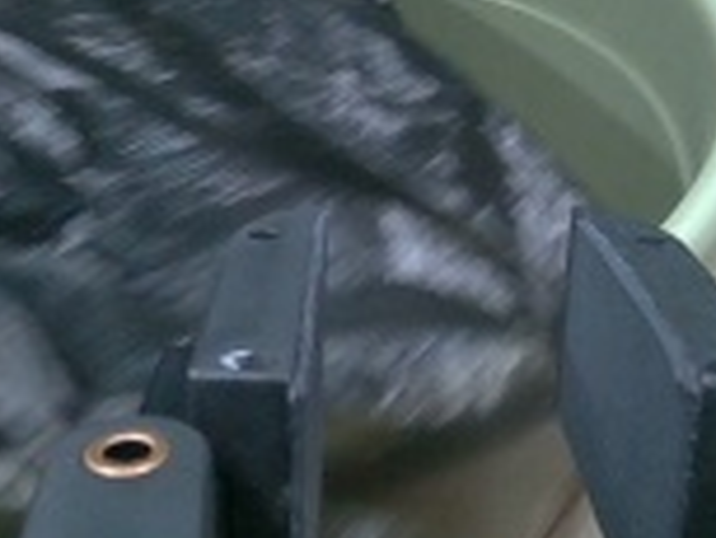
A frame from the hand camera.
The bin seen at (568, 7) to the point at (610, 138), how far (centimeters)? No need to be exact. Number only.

3

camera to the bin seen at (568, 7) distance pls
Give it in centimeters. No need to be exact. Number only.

25

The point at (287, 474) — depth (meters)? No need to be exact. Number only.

0.07

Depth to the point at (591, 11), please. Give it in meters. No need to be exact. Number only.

0.24

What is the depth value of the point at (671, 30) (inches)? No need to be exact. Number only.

9

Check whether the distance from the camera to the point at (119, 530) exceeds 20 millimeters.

yes

